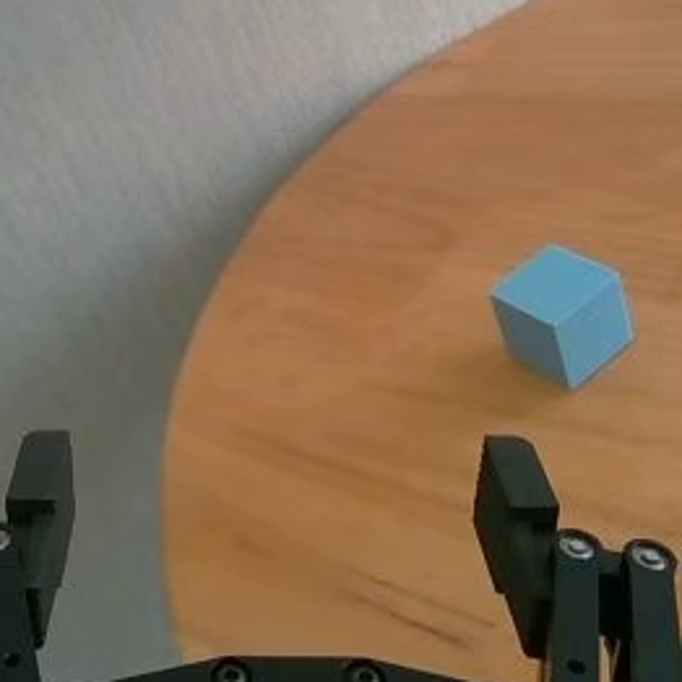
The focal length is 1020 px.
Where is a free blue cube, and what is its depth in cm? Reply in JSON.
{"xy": [563, 311], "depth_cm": 32.6}
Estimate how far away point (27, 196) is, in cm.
52.5
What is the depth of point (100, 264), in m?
0.55
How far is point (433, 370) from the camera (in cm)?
36.9
